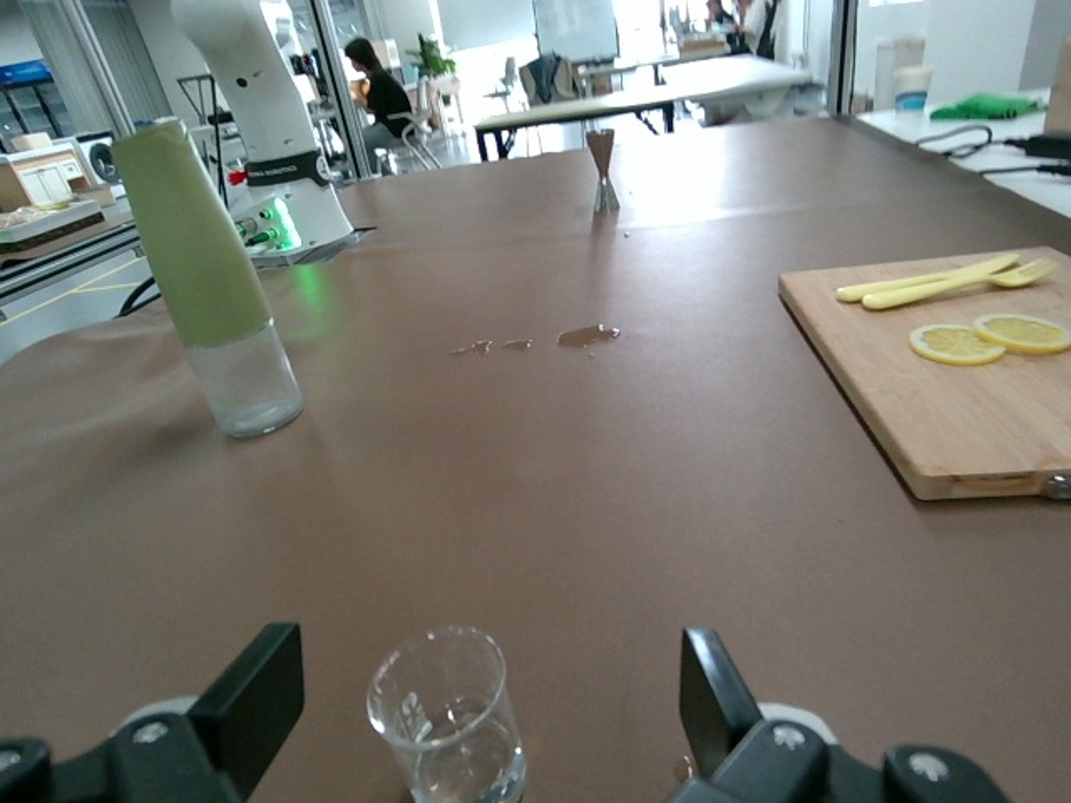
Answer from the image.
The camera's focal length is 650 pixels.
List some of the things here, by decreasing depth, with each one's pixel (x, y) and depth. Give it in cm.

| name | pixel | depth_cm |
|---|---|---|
| green cloth | [979, 106] | 122.0 |
| metal jigger | [601, 144] | 91.5 |
| yellow knife | [852, 293] | 53.6 |
| green glass bottle | [216, 301] | 47.9 |
| lemon slice | [942, 343] | 45.0 |
| lemon slice | [1023, 333] | 44.1 |
| wooden cutting board | [1003, 427] | 36.6 |
| clear drinking glass | [440, 703] | 27.0 |

